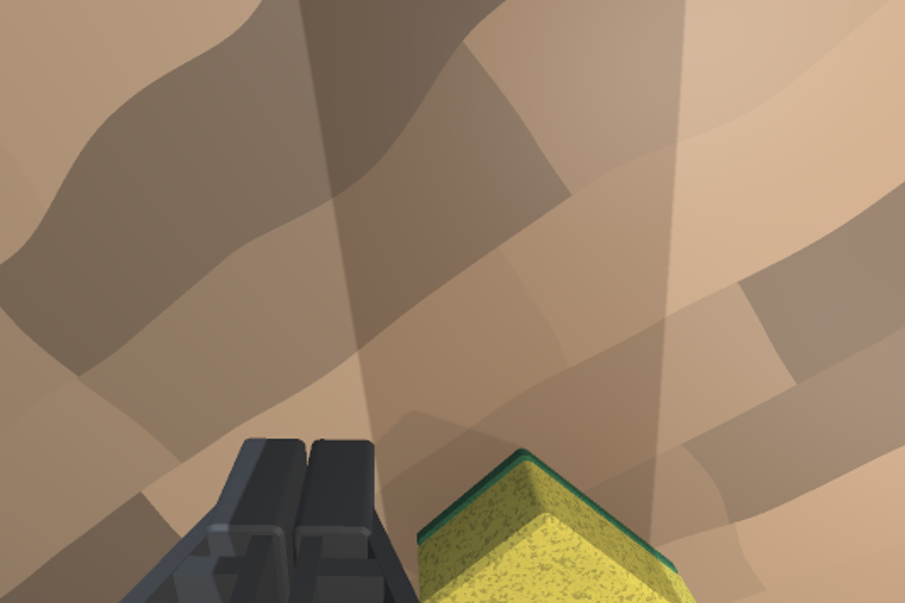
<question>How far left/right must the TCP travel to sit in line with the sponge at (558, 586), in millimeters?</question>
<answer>Approximately 66 mm right.</answer>
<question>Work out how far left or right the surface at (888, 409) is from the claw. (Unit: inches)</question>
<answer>Something like 7.0 in right.</answer>
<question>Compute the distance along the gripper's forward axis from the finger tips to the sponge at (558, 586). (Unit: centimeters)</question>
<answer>5.6 cm more.</answer>
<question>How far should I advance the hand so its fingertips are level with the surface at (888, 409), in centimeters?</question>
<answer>8.7 cm or so.</answer>
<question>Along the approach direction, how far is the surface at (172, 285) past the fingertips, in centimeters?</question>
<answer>Looks like 9.1 cm.</answer>
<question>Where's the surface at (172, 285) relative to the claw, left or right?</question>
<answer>Left, as far as I can tell.</answer>
